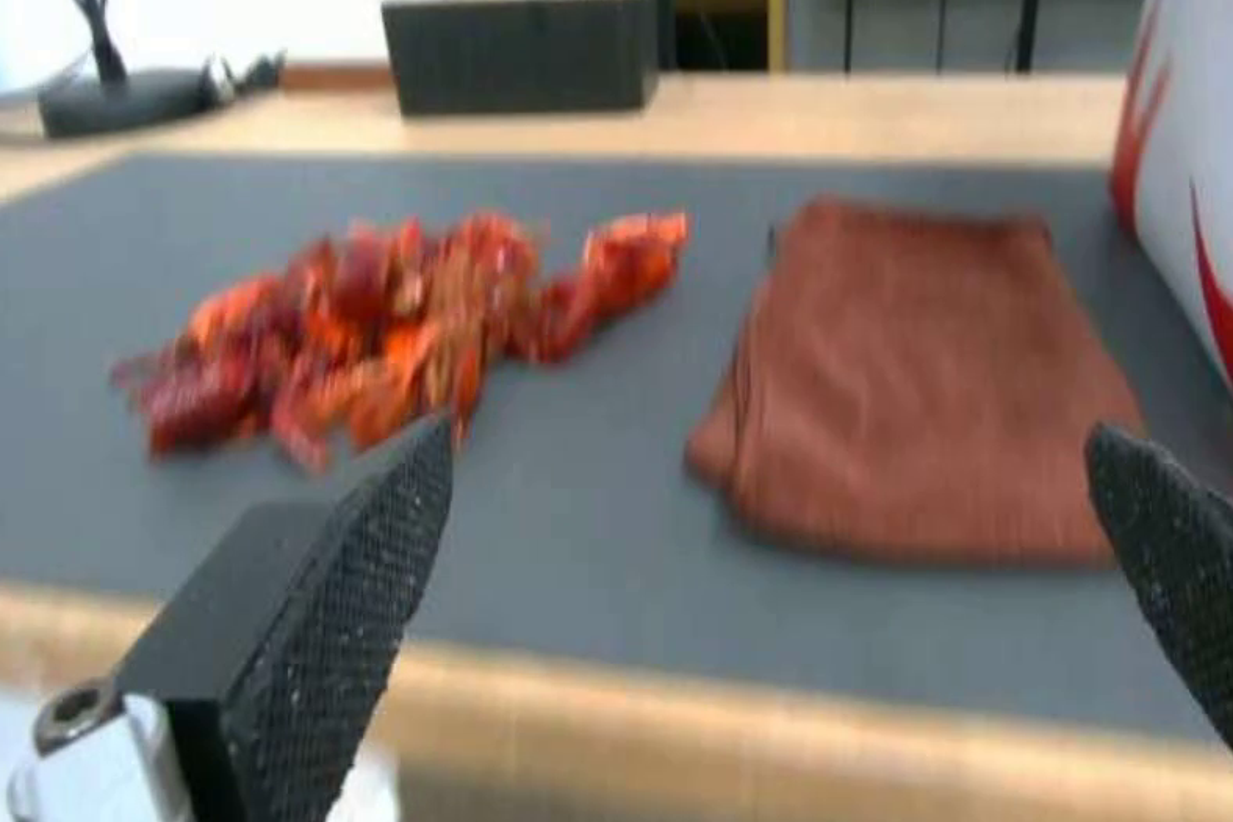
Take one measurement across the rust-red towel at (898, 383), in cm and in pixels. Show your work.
Actual size: about 14.3 cm
Endpoints: (729, 365), (1142, 409)
Size in the image = sqrt((1142 - 729)^2 + (409 - 365)^2) = 415 px
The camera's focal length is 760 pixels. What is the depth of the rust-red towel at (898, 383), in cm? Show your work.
Distance = focal length * actual size / size in the image = 760 * 14.3 / 415 = 26.2 cm
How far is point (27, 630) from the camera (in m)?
0.226
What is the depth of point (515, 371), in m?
0.323
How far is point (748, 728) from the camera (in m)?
0.190
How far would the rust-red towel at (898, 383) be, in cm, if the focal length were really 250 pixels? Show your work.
Distance = focal length * actual size / size in the image = 250 * 14.3 / 415 = 8.6 cm
